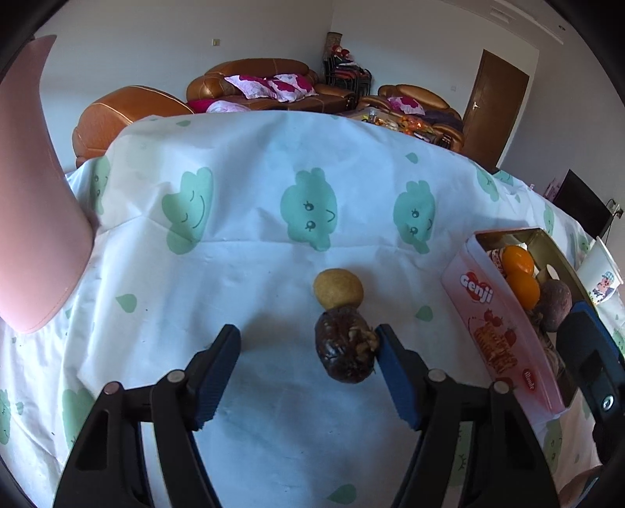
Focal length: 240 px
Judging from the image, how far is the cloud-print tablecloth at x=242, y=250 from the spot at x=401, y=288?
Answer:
The actual distance between the cloud-print tablecloth at x=242, y=250 and the spot at x=401, y=288 is close to 0.112m.
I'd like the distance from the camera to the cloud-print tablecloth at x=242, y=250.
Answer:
The cloud-print tablecloth at x=242, y=250 sits 0.159m from the camera.
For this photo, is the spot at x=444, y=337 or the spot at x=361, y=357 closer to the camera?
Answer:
Looking at the spot at x=444, y=337 and the spot at x=361, y=357, the camera sits closer to the spot at x=361, y=357.
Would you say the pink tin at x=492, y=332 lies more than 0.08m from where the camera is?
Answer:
Yes.
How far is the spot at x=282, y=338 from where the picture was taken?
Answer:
The spot at x=282, y=338 lies at roughly 0.125m from the camera.
